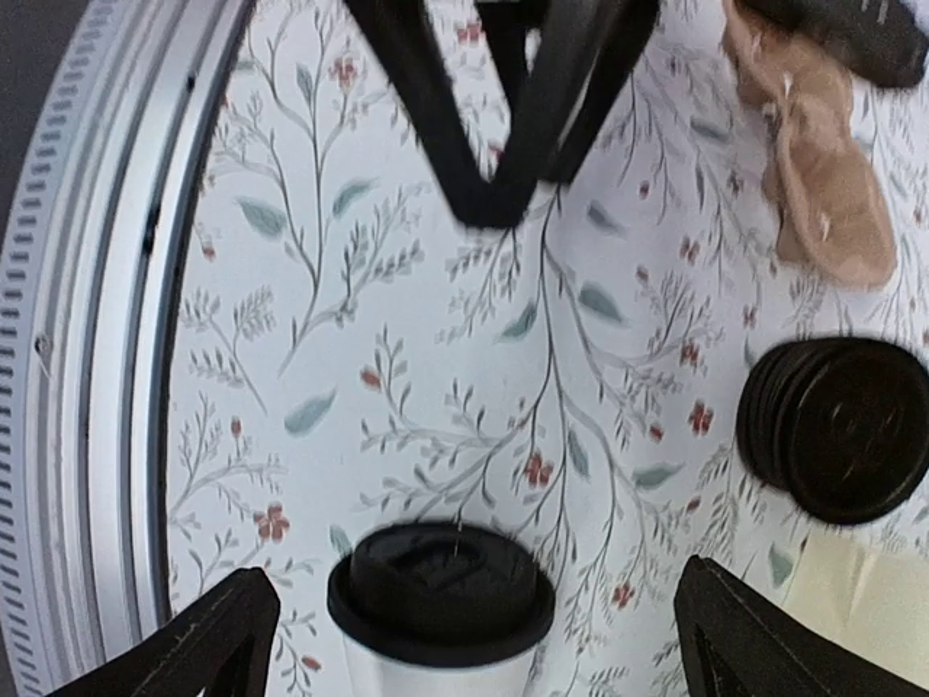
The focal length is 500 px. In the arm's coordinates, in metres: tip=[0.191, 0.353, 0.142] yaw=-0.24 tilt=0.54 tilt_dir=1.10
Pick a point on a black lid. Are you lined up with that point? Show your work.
Black lid: pixel (450, 594)
Going straight down, the gripper lands at: (433, 483)
Offset right in the image ~ 0.000 m
Offset up in the image ~ -0.026 m
Image right, in the arm's axes = (cos(yaw), sin(yaw)) = (cos(-0.24), sin(-0.24)) = (0.971, -0.238)
Image up, in the arm's axes = (-sin(yaw), cos(yaw)) = (0.238, 0.971)
Move = offset right * image right + offset up * image up = 0.000 * (0.971, -0.238) + (-0.026) * (0.238, 0.971) = (-0.006, -0.025) m
Goal = tip + move = (0.191, 0.353) + (-0.006, -0.025) = (0.185, 0.328) m
Distance to move = sqrt((-0.006)**2 + (-0.025)**2) = 0.026 m
Lined up (within 0.02 m)? 0.026 >= 0.02, so no
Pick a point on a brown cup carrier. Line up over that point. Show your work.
Brown cup carrier: pixel (820, 182)
Going straight down, the gripper lands at: (433, 483)
Offset right in the image ~ 0.259 m
Offset up in the image ~ 0.170 m
Image right, in the arm's axes = (cos(yaw), sin(yaw)) = (cos(-0.24), sin(-0.24)) = (0.971, -0.238)
Image up, in the arm's axes = (-sin(yaw), cos(yaw)) = (0.238, 0.971)
Move = offset right * image right + offset up * image up = 0.259 * (0.971, -0.238) + 0.170 * (0.238, 0.971) = (0.292, 0.103) m
Goal = tip + move = (0.191, 0.353) + (0.292, 0.103) = (0.483, 0.456) m
Distance to move = sqrt(0.292**2 + 0.103**2) = 0.310 m
Lined up to begin with (within 0.02 m)? 0.310 >= 0.02, so no
